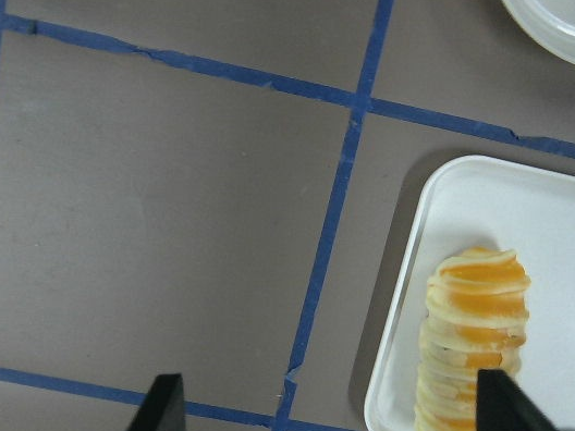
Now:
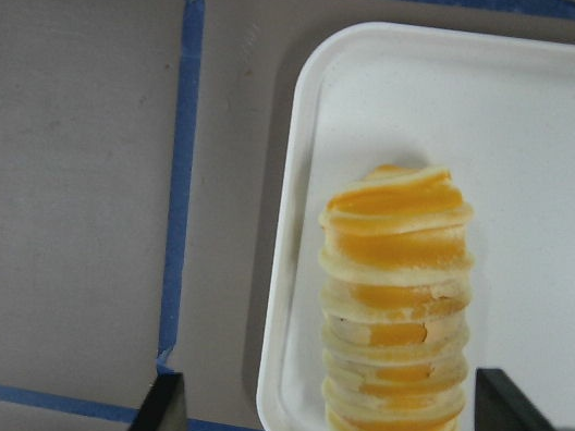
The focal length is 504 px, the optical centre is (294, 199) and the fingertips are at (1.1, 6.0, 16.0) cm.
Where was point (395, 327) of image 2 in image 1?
[483, 354]
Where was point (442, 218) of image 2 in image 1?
[517, 285]
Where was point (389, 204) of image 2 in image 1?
[487, 274]
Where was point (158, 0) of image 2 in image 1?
[329, 122]
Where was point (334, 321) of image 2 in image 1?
[438, 350]
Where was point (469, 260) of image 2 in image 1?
[527, 313]
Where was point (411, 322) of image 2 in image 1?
[494, 352]
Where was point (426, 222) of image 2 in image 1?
[509, 287]
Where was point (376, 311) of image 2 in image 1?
[473, 344]
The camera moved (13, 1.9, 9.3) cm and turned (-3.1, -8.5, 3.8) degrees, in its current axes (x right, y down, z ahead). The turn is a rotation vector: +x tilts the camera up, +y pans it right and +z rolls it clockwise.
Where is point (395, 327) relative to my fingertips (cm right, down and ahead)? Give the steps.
Same point in image 1: (483, 354)
Lens distortion: small
With the camera's turn undone = (483, 354) rotated by (3.1, 8.5, -3.8) degrees = (580, 318)
Shift in x = 580 - 395 = 185 px
Pixels from centre = 580 - 294 = 286 px
Depth = (focal length * move right - pixels from centre * move ahead) / shift = (504 * 13 - 286 * 9.3) / 185 = (6552 - 2659.8) / 185 = 3892.2 / 185 = 21.0 cm
Right of the camera = (x - centre x) * depth / focal length = (395 - 294) * 21.0 / 504 = 4.2 cm
Down from the camera = (y - centre y) * depth / focal length = (327 - 199) * 21.0 / 504 = 5.3 cm
Offset = (right, down, depth) - fingertips = (4.2, 5.3, 21.0) - (1.1, 6.0, 16.0) = (3.1, -0.7, 5.0) cm
Between the fingers? no
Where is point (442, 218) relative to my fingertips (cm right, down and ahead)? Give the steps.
Same point in image 1: (517, 285)
Lens distortion: small
With the camera's turn undone = (517, 285) rotated by (3.1, 8.5, -3.8) degrees = (616, 244)
Shift in x = 616 - 442 = 174 px
Pixels from centre = 616 - 294 = 322 px
Depth = (focal length * move right - pixels from centre * move ahead) / shift = (504 * 13 - 322 * 9.3) / 174 = (6552 - 2994.6) / 174 = 3557.4 / 174 = 20.4 cm
Right of the camera = (x - centre x) * depth / focal length = (442 - 294) * 20.4 / 504 = 6.0 cm
Down from the camera = (y - centre y) * depth / focal length = (218 - 199) * 20.4 / 504 = 0.8 cm
Offset = (right, down, depth) - fingertips = (6.0, 0.8, 20.4) - (1.1, 6.0, 16.0) = (4.9, -5.2, 4.4) cm
Between the fingers? no
